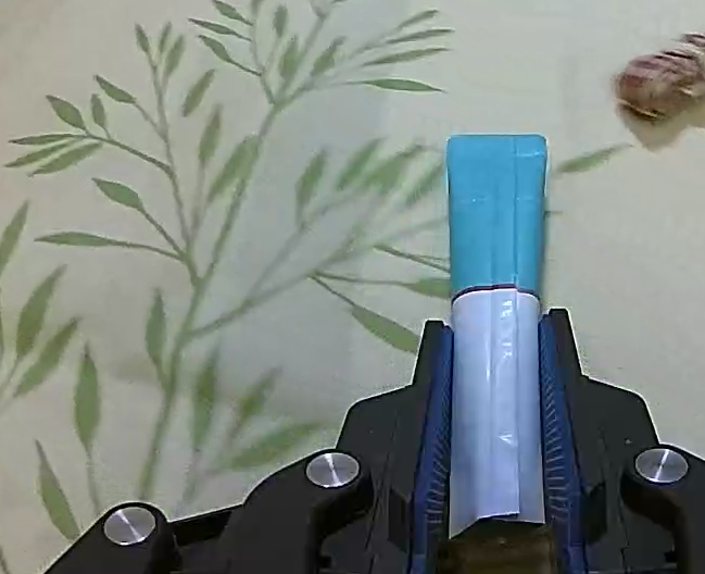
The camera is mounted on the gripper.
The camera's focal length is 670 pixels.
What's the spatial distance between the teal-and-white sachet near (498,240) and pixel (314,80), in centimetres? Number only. 8.6
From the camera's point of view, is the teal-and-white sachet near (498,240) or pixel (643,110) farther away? pixel (643,110)
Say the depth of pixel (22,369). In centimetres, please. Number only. 14.5
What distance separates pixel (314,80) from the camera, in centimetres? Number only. 18.6
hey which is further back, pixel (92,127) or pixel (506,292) pixel (92,127)
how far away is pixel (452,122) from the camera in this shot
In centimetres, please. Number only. 17.2
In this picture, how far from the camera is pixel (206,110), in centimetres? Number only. 18.4
